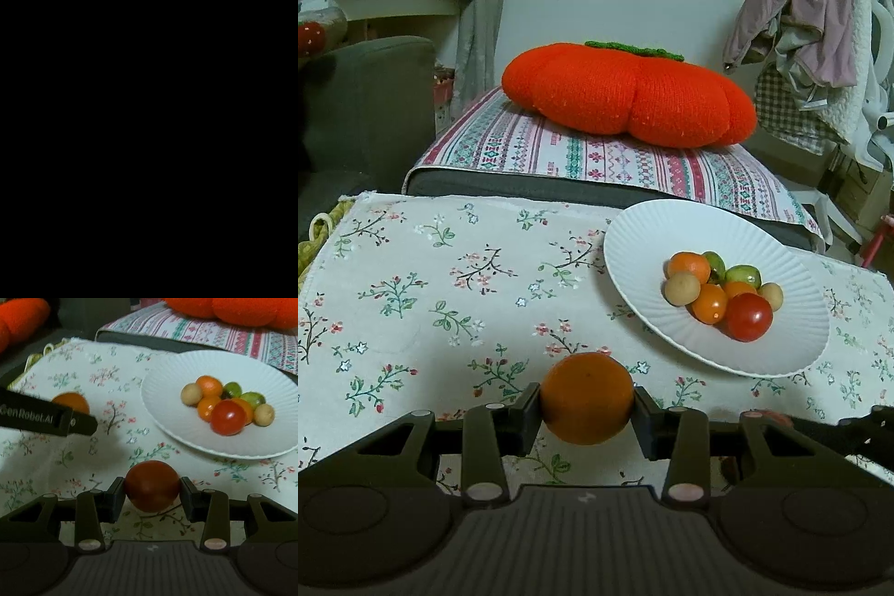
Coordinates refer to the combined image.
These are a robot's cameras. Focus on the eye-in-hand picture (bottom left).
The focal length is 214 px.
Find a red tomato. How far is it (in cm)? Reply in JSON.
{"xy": [151, 486], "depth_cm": 12.5}
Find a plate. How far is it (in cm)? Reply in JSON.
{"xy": [162, 387], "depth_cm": 26.6}
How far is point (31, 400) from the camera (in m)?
0.093
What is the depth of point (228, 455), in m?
0.168
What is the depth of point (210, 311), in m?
0.351
